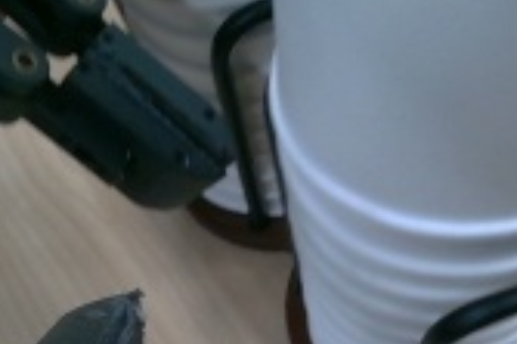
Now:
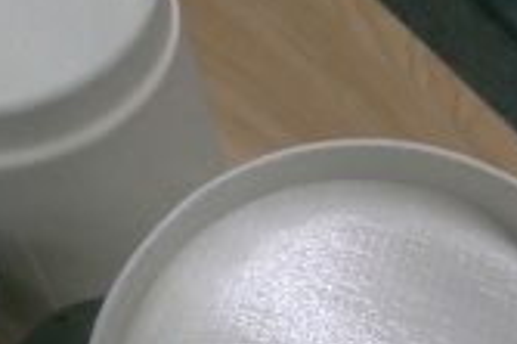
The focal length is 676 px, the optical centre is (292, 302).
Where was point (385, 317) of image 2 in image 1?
out of view
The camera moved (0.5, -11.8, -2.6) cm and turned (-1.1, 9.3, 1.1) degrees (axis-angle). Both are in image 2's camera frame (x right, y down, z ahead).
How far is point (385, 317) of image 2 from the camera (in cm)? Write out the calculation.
In image 1: out of view, so can't triangulate
Estimated depth ≈ 7.8 cm
